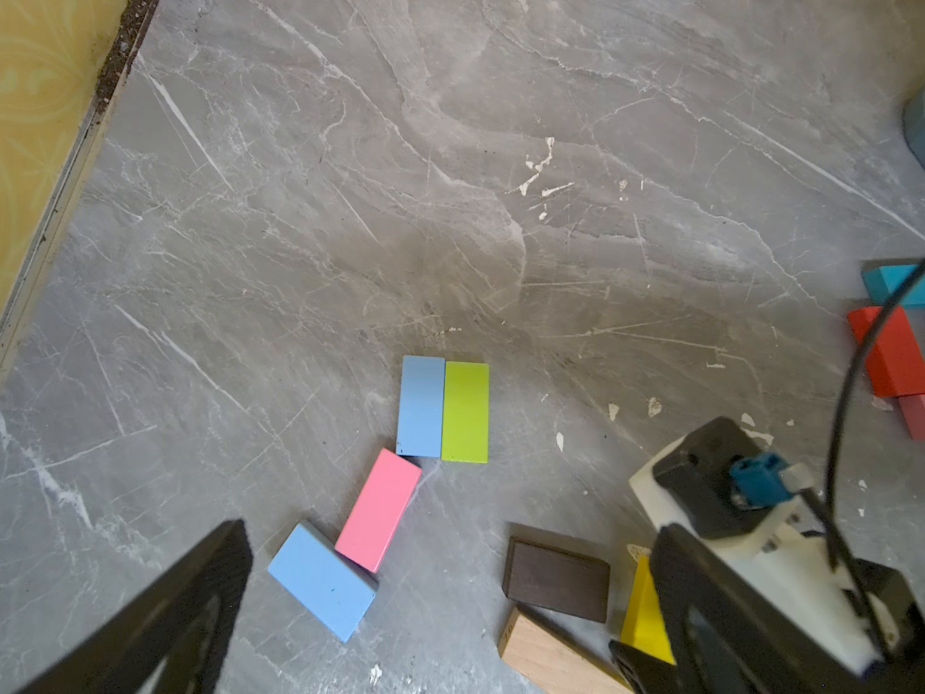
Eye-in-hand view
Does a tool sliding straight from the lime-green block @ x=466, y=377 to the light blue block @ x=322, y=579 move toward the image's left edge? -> Yes.
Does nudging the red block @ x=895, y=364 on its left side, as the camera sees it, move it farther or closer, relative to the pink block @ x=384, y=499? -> Farther.
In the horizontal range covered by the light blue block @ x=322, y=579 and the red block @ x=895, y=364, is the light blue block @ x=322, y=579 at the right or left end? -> Left.
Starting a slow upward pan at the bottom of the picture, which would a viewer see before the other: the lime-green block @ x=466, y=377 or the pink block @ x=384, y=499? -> The pink block.
